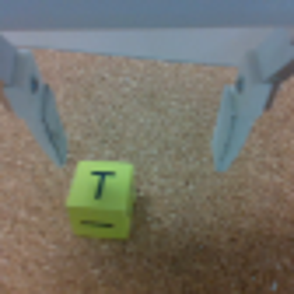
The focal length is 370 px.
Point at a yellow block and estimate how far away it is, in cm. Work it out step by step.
Pixel: (106, 197)
Edges: (101, 162), (101, 236)
Span in pixels = 236 - 162 = 74 px
True span ≈ 4.5 cm
Distance from the camera = focal length · true span / span in pixels = 370 · 4.5 / 74 = 22.5 cm
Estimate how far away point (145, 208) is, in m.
0.247
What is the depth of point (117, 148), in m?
0.282
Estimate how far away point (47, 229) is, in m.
0.236
